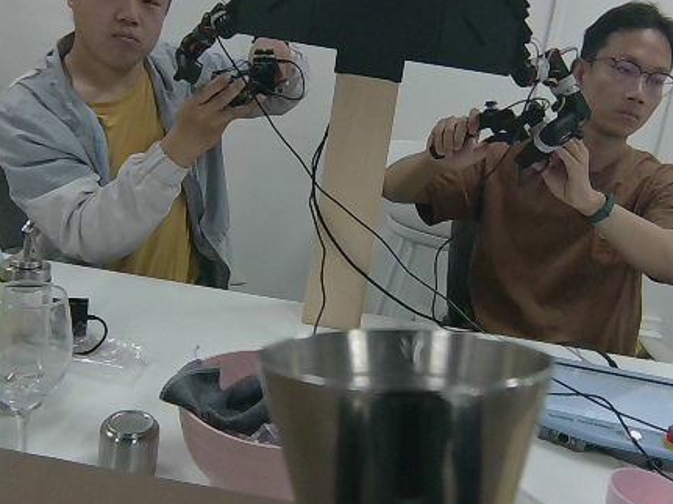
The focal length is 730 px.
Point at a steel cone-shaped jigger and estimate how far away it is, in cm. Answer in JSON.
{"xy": [405, 425], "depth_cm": 19.4}
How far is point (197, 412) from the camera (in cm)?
66.0
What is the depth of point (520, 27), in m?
1.032
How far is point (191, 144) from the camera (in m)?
1.217
